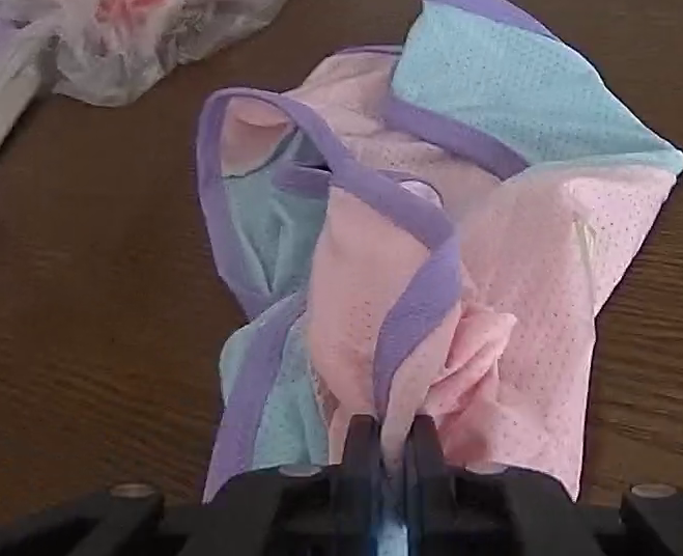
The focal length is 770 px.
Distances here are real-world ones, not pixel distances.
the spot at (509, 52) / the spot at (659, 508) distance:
0.213 m.
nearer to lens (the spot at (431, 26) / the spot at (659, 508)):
The spot at (659, 508).
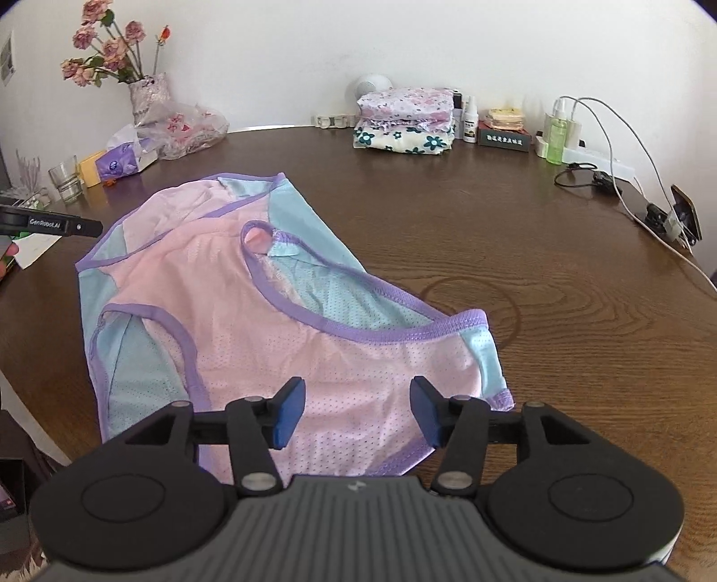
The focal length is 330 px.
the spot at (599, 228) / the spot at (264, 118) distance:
0.799 m.
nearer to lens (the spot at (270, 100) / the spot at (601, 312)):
The spot at (601, 312).
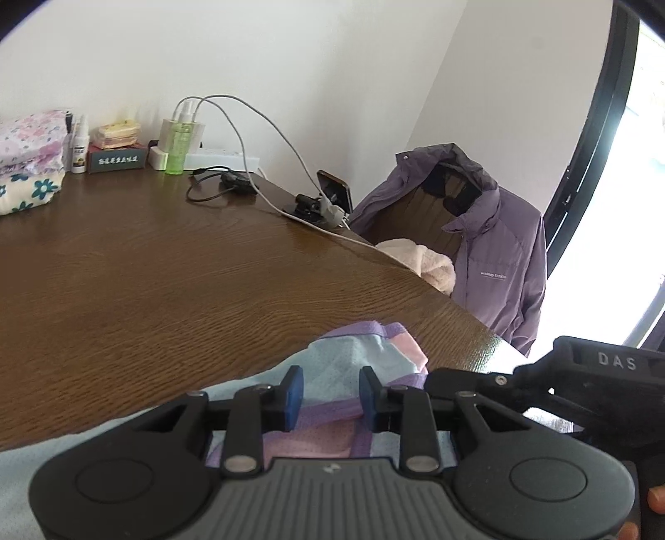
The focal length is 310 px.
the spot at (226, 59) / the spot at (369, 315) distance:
0.589 m.
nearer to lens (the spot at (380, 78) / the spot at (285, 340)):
The spot at (285, 340).
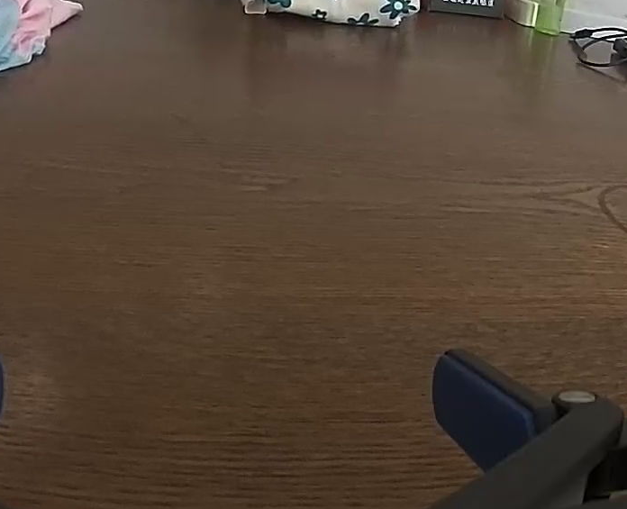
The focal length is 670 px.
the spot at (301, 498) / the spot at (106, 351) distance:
0.078 m.
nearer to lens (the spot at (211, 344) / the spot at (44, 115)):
The spot at (211, 344).
